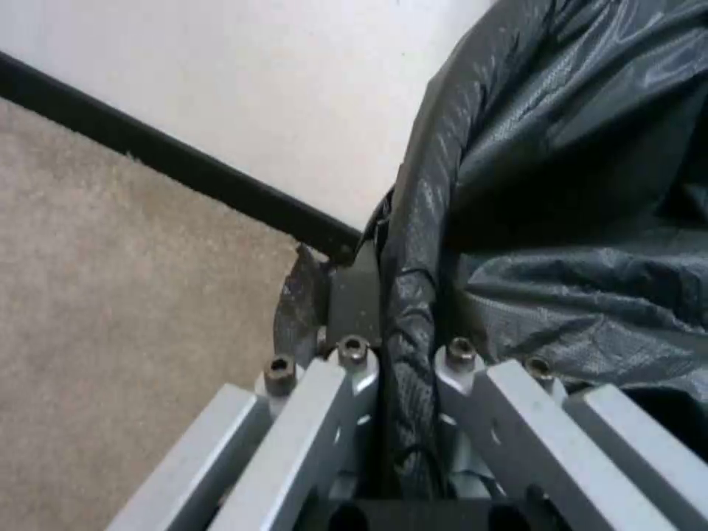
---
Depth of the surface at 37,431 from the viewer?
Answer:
about 33.0 cm
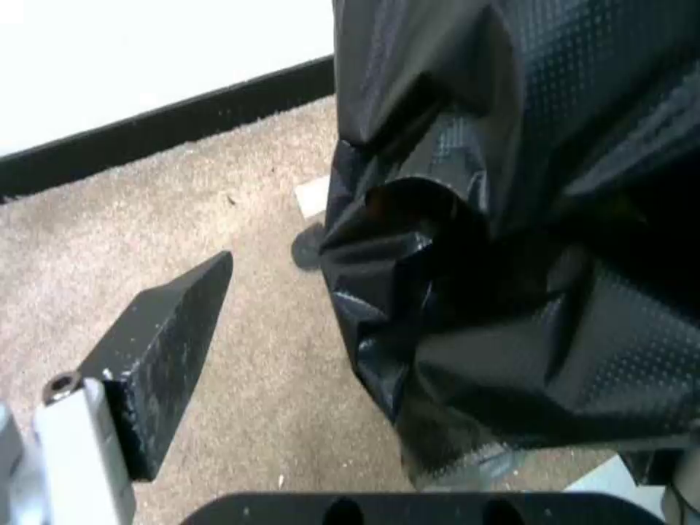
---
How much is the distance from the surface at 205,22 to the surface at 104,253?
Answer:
about 28.1 cm
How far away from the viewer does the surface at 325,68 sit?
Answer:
about 60.5 cm
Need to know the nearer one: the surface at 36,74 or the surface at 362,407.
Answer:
the surface at 362,407
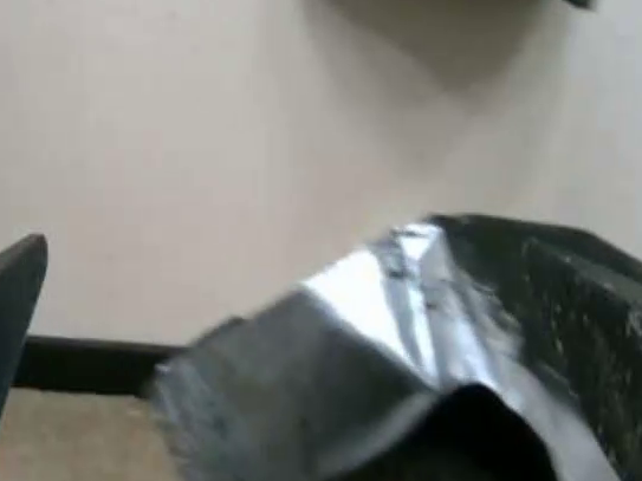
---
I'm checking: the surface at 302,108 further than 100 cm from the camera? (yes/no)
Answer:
no
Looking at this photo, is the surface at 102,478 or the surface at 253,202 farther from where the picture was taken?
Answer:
the surface at 253,202
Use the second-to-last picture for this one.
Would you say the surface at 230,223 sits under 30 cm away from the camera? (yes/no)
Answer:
no
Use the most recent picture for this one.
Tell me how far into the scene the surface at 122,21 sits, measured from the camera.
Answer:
about 59.8 cm
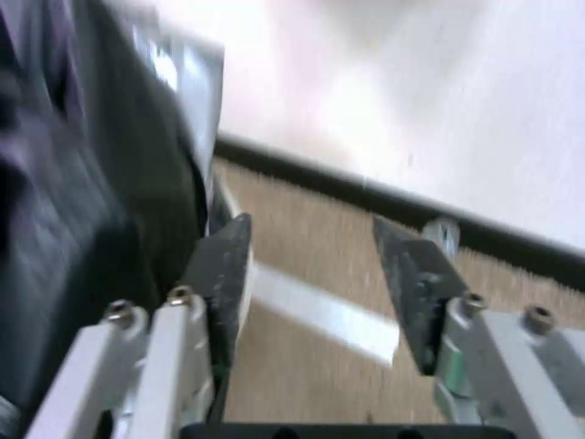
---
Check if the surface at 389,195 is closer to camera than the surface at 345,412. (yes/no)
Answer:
no
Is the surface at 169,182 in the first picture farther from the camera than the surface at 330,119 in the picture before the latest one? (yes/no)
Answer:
no
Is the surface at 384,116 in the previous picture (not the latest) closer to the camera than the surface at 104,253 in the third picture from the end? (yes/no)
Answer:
no
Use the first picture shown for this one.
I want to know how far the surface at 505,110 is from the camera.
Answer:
about 15.1 cm
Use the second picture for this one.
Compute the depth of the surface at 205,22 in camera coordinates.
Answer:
about 51.2 cm
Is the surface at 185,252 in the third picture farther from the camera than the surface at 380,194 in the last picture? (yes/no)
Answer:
yes
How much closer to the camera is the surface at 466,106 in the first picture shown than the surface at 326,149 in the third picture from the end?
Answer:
41.8 cm
